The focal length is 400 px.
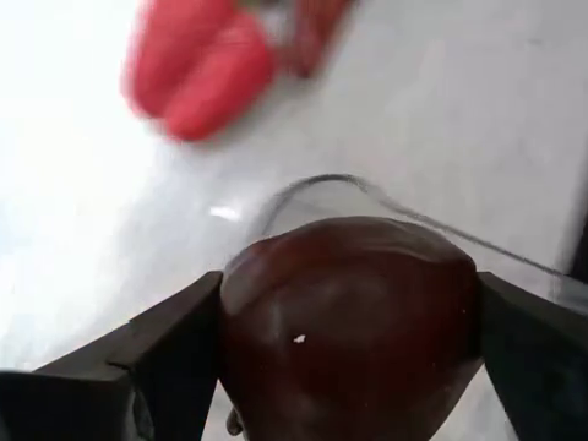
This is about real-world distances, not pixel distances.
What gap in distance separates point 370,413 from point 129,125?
8.37 inches

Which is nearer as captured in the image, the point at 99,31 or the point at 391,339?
the point at 391,339

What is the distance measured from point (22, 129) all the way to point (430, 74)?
26.1 centimetres

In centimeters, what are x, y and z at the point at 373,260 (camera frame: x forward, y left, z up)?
(9.8, -2.0, -1.0)

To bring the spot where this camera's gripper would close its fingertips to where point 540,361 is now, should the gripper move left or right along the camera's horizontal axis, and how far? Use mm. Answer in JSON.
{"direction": "right", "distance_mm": 32}

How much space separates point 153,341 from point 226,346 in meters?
0.031

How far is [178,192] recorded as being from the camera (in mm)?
251

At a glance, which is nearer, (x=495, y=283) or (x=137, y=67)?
(x=495, y=283)

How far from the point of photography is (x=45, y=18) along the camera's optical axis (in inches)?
8.77

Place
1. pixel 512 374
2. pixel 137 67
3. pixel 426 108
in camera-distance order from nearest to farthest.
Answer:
pixel 512 374 < pixel 137 67 < pixel 426 108

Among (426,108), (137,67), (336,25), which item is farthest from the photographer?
(426,108)

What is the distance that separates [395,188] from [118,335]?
0.242m

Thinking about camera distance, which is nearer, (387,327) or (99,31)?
(387,327)

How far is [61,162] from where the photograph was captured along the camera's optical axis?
0.765 ft

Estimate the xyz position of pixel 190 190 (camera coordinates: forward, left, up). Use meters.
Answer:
(0.253, 0.065, 0.019)

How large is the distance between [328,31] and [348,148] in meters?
0.077

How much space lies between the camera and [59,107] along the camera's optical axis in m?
0.230

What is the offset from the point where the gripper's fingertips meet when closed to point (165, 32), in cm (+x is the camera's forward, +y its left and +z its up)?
(8.2, 7.6, 10.9)

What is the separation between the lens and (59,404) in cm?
4.7

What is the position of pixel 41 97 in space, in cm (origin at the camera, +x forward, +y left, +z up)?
(22.7, 14.1, 6.9)

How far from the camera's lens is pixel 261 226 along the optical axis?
10.45 inches

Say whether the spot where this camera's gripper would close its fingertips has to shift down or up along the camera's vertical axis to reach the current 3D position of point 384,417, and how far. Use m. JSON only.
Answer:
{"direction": "down", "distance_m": 0.028}

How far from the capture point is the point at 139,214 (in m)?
0.247

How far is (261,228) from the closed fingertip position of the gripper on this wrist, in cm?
16.2

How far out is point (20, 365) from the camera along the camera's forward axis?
241 millimetres

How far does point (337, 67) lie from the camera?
0.265 metres

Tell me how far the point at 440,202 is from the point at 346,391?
0.765 feet
